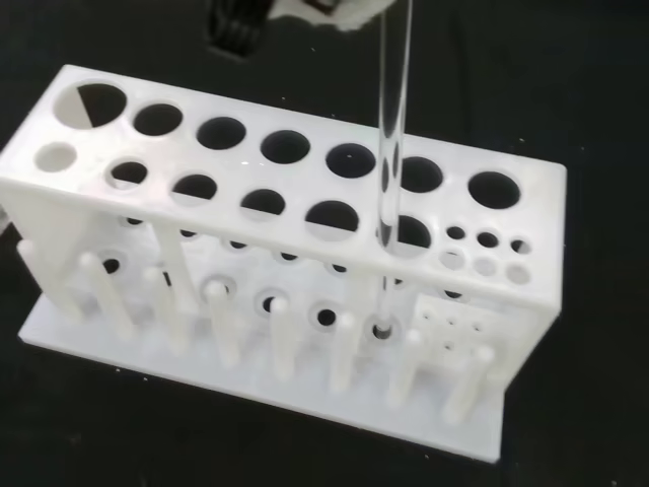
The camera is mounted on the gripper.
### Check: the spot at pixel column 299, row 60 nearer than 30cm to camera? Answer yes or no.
No.

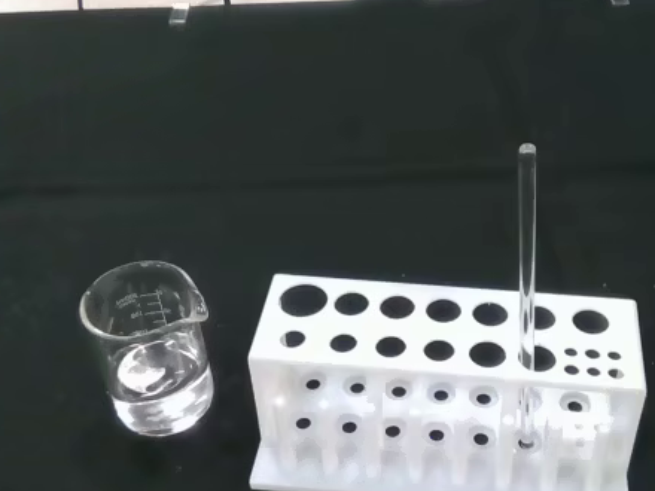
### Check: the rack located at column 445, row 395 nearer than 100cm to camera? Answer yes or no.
Yes.

